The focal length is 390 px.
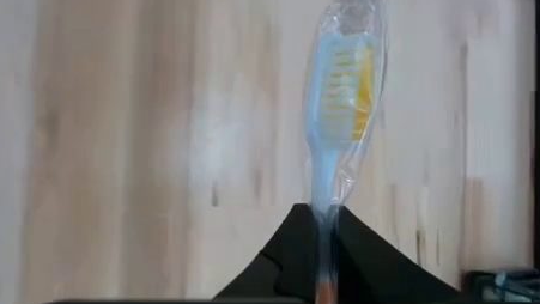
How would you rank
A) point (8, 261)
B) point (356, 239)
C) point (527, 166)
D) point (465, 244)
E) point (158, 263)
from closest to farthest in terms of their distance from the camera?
point (356, 239)
point (8, 261)
point (158, 263)
point (465, 244)
point (527, 166)

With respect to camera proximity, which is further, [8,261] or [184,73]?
[184,73]

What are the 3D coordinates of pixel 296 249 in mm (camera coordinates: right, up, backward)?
(5, -19, -77)

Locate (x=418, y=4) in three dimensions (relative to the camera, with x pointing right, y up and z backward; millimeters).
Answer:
(114, 114, -295)

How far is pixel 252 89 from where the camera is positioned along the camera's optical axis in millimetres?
236

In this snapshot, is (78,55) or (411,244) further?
(411,244)

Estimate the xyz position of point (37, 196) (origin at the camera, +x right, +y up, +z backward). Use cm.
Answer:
(-11.1, -2.1, -18.8)

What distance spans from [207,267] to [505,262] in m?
0.269

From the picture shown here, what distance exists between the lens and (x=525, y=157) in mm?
346

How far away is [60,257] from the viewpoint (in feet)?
0.629

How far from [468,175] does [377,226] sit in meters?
0.103

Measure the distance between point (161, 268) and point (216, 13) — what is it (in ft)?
0.483

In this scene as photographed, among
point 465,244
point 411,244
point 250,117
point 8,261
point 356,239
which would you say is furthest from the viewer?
point 465,244

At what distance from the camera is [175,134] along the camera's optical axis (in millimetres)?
216

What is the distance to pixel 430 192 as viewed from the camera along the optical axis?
0.972 ft

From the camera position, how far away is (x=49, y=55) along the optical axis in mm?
192

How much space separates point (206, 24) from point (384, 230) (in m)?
0.184

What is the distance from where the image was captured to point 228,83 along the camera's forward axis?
23.0 cm

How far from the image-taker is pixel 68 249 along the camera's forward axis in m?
0.193

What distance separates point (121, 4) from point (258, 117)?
0.315 feet

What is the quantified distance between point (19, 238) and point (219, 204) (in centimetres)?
9.8

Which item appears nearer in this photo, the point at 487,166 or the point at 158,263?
the point at 158,263

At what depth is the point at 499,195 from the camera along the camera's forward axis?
330 millimetres
